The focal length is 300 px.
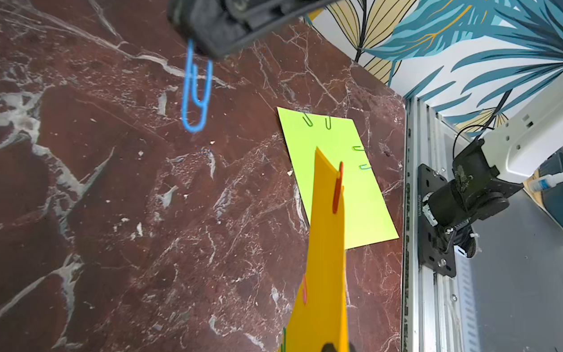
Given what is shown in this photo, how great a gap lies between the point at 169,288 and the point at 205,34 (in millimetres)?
244

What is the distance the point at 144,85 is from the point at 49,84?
8.2 centimetres

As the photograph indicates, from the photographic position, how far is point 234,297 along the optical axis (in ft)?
0.988

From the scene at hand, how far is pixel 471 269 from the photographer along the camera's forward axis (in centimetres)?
45.3

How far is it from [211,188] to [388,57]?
50.4cm

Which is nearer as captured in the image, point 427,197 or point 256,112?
point 256,112

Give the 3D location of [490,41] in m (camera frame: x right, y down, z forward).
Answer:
(0.428, -0.259, 0.553)

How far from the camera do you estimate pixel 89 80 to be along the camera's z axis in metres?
0.360

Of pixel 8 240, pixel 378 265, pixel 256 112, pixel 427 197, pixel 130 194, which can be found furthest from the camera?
pixel 427 197

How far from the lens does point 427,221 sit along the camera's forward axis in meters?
0.457

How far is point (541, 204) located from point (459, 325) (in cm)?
54.4

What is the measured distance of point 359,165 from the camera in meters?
0.474

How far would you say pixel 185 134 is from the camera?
37.4cm

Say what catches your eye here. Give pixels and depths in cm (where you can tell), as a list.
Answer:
- red clip [337,188]: 12.3 cm
- freed blue paperclip [190,94]

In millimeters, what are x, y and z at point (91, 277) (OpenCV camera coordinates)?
(-146, 76, 270)

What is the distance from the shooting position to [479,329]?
396 mm

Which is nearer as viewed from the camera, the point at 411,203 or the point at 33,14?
the point at 33,14

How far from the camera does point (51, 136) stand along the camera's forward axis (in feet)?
1.035
